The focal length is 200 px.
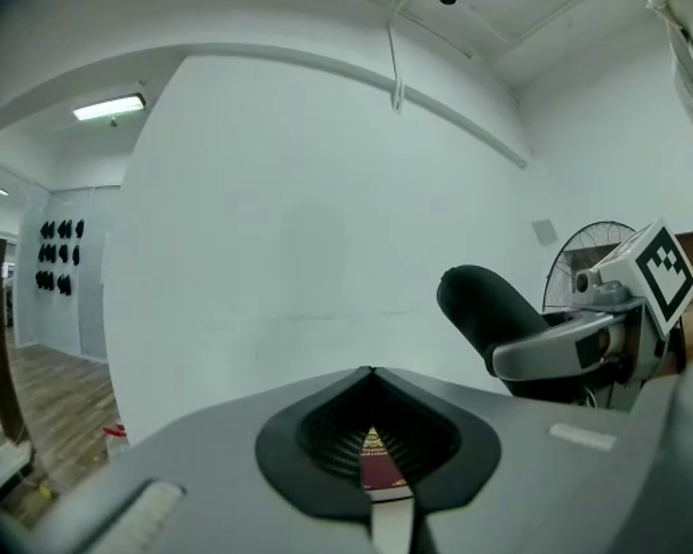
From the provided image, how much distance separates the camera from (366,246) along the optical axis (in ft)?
2.25

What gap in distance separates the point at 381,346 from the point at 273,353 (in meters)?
0.36

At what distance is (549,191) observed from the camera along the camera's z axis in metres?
1.01

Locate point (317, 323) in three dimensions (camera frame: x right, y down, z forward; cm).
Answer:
(-9.3, 14.6, 62.1)

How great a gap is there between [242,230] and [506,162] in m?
1.66

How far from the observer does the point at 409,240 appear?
2.430ft

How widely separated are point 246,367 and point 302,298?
10.64 inches

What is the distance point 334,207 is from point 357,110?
48.0cm

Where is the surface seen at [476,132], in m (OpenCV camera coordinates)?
(0.782, -0.904, 0.933)

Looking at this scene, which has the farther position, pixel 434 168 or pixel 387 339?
pixel 434 168

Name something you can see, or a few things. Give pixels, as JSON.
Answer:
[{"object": "book", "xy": [374, 465]}]

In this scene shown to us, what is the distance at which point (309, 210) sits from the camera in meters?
0.63

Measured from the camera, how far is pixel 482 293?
0.14 m

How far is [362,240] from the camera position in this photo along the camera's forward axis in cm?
68.3

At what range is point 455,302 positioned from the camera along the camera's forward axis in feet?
0.51

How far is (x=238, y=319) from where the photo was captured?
552 mm

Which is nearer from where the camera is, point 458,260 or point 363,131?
point 363,131
